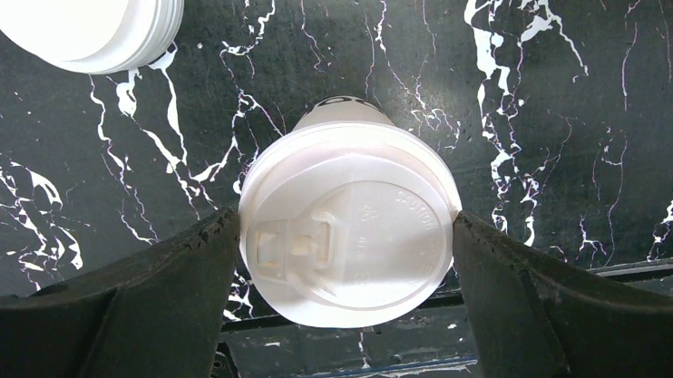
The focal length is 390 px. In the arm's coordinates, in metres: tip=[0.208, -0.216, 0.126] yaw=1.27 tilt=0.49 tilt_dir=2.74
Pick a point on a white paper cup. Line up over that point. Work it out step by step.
White paper cup: pixel (348, 208)
Going straight down, the gripper lands at: (345, 218)
Error right in the picture ≈ 0.000 m
Error up in the picture ≈ 0.009 m
Picture right, in the arm's axes = (cos(yaw), sin(yaw)) = (cos(1.27), sin(1.27)) = (0.296, 0.955)
Picture up, in the arm's axes = (-sin(yaw), cos(yaw)) = (-0.955, 0.296)
Move = error right × picture right + error up × picture up = 0.000 × (0.296, 0.955) + 0.009 × (-0.955, 0.296) = (-0.009, 0.003) m
Goal = tip + move = (0.208, -0.216) + (-0.009, 0.003) = (0.199, -0.213) m
Distance to move = √((-0.009)² + 0.003²) = 0.009 m
Lined up before moving (within 0.02 m)? 0.009 < 0.02, so yes
